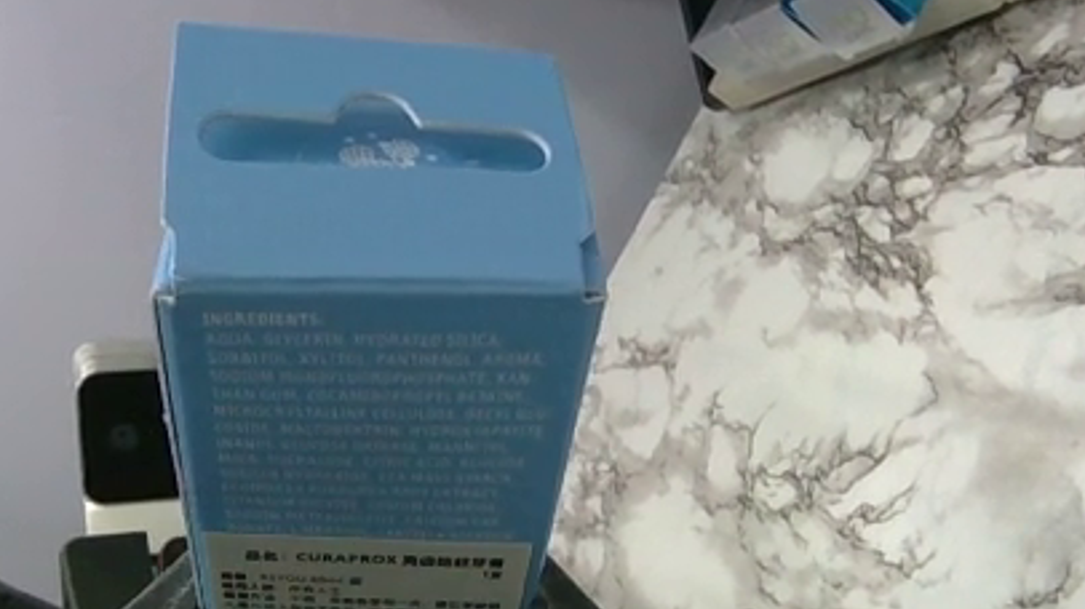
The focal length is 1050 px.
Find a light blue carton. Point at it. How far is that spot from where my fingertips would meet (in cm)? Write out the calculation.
Where the fingertips would meet: pixel (367, 572), depth ≈ 14.9 cm
Light blue carton: pixel (383, 287), depth ≈ 8.2 cm
Forward = object depth - fingertip depth = 8.2 - 14.9 = -6.7 cm
Right of the fingertips ≈ 0.4 cm
Down from the fingertips ≈ -3.1 cm
Distance = √(forward² + right² + down²) = √((-6.7)² + 0.4² + (-3.1)²) = 7.4 cm
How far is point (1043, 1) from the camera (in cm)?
42.4
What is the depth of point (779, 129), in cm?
60.6
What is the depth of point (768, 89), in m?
0.61
